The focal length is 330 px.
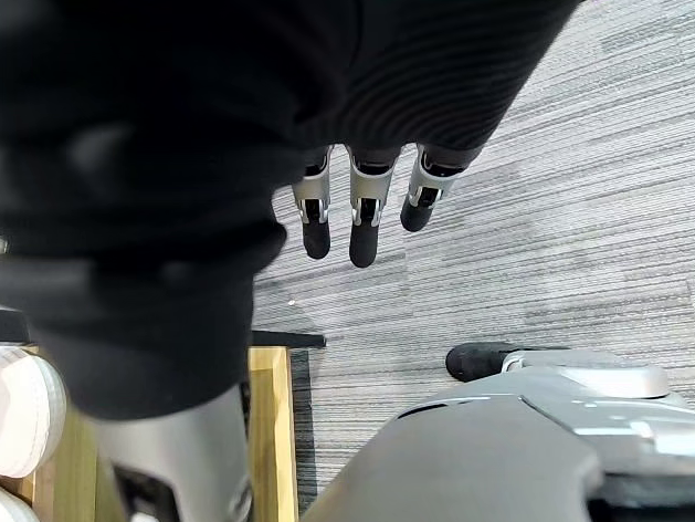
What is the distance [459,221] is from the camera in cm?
59.1

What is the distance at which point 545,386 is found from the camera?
0.173 meters

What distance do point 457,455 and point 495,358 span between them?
1.506 ft

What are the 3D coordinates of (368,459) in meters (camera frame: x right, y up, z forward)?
(0.006, -0.061, 0.100)

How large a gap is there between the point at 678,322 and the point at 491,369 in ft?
0.802

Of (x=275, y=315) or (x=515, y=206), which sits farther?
(x=275, y=315)

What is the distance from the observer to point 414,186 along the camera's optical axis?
0.142 meters

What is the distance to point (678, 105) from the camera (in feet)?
1.609

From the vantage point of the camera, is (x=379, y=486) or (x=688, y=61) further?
(x=688, y=61)

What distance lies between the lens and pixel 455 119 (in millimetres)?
71

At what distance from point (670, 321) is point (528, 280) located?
0.576 feet

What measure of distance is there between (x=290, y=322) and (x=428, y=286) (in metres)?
0.298

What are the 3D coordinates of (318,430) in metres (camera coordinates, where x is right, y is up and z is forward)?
(-0.056, -0.325, 0.623)

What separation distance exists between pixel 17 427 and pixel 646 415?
0.371 m

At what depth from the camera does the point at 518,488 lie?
0.080 m

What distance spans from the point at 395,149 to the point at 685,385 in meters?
0.567

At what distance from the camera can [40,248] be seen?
4.2cm

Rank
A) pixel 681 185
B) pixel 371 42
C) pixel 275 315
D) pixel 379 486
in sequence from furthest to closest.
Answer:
pixel 275 315
pixel 681 185
pixel 379 486
pixel 371 42

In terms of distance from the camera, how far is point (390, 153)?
104 mm

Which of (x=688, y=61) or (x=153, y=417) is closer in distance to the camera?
(x=153, y=417)

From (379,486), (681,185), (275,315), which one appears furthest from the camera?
(275,315)

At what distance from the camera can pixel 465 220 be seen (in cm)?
58.7

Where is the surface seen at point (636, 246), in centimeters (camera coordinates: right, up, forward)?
(40.9, 2.1, 48.0)
